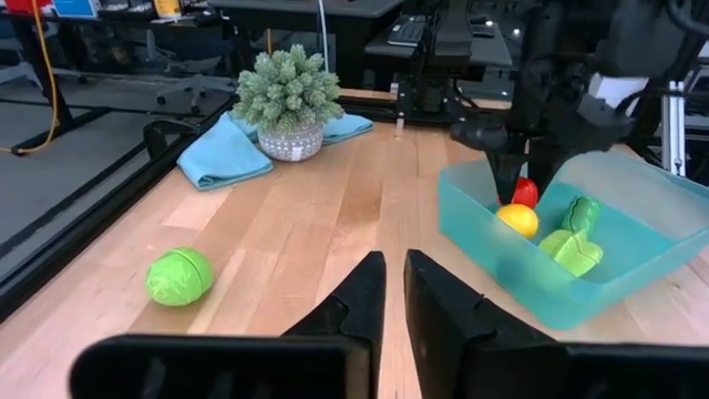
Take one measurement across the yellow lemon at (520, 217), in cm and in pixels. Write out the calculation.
Real size ≈ 4.0 cm
Edge pixels: (503, 206), (537, 229)
Size in the image = √((537 − 503)² + (229 − 206)²) = 41 px
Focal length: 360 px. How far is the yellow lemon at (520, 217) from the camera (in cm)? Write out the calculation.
Depth = focal length × real size / size in the image = 360 × 4.0 / 41 = 35.1 cm
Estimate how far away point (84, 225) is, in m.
0.36
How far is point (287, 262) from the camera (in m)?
0.35
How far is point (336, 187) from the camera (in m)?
0.47
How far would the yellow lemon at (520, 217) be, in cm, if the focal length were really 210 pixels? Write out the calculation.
Depth = focal length × real size / size in the image = 210 × 4.0 / 41 = 20.5 cm
